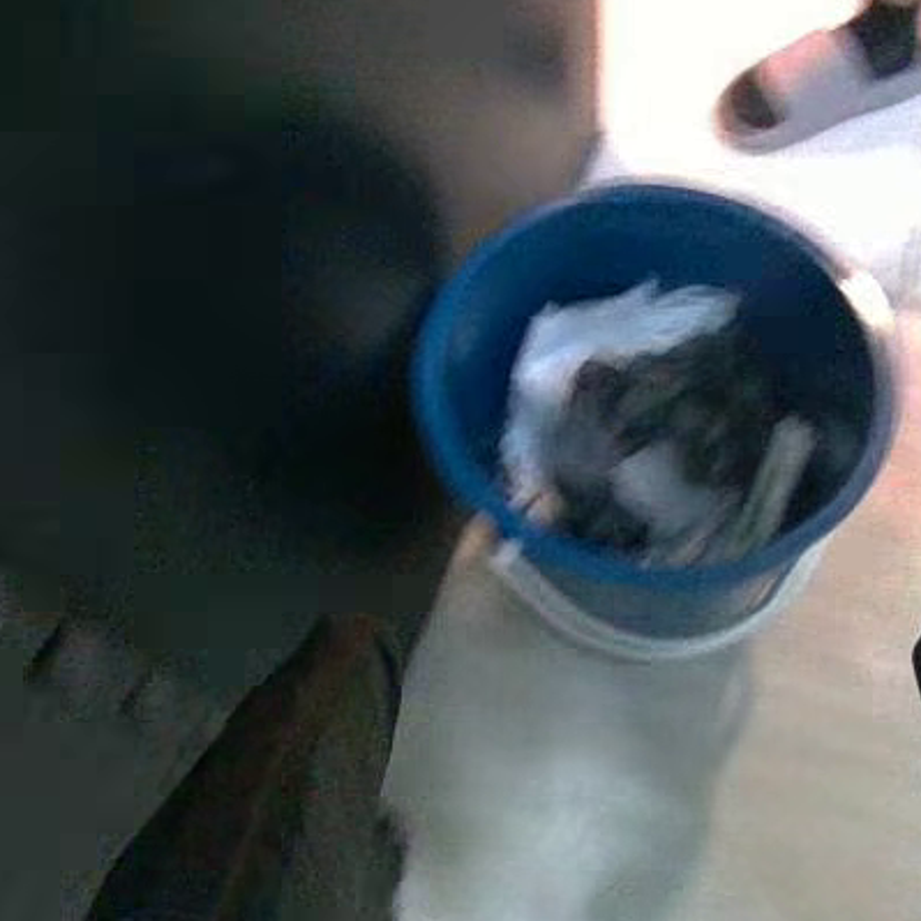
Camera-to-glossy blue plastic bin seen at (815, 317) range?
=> 24.4 in
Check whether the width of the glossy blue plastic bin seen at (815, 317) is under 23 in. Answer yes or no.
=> yes
